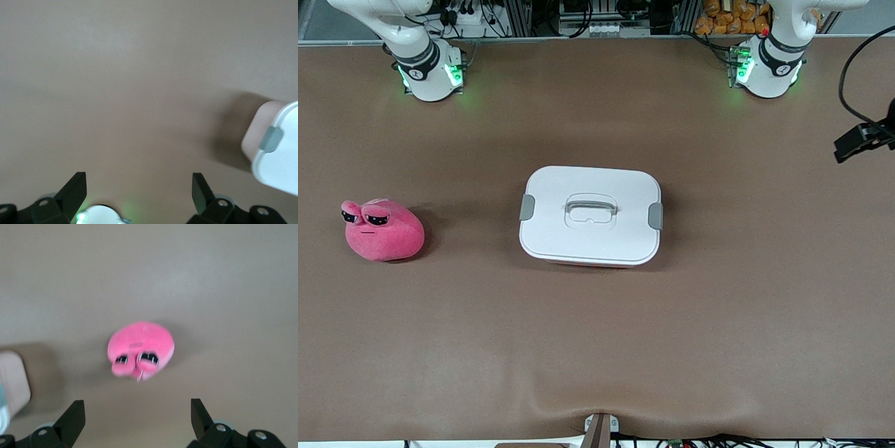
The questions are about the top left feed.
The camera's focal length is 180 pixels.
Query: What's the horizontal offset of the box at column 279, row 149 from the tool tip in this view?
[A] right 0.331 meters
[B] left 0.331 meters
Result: A
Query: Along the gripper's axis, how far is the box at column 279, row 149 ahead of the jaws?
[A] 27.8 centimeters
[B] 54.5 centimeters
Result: A
